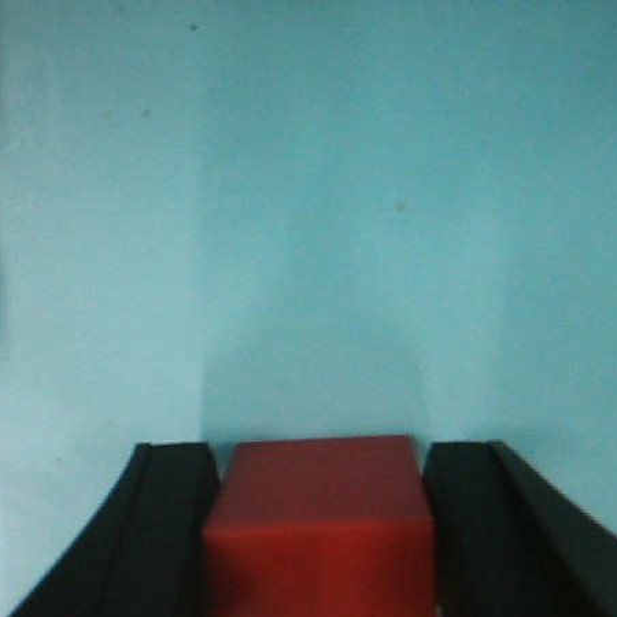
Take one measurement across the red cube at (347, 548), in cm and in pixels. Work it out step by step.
True size ≈ 3.3 cm
Endpoints: (206, 552), (432, 546)
Size in pixels = √((432 − 206)² + (552 − 546)²) = 226 px
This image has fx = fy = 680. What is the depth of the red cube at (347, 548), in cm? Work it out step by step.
Depth = focal length × true size ÷ size in pixels = 680 × 3.3 ÷ 226 = 9.9 cm
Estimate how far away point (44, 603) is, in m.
0.082
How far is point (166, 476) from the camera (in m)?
0.110
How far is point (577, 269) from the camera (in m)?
0.139
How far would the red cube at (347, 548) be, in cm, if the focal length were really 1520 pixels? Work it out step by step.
Depth = focal length × true size ÷ size in pixels = 1520 × 3.3 ÷ 226 = 22.2 cm
